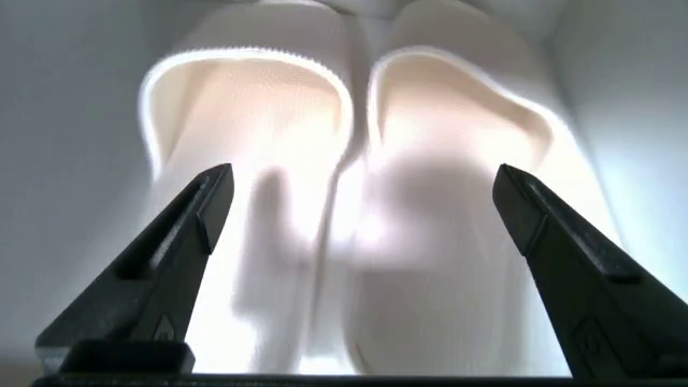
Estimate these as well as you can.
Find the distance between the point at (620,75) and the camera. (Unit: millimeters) 184 mm.
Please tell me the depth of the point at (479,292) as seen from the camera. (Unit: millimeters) 142 mm.
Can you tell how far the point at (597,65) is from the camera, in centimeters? 20.3 cm.
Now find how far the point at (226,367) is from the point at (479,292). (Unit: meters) 0.100 m.
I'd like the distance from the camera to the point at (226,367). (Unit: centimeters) 12.3 cm.
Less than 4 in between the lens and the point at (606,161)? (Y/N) N.
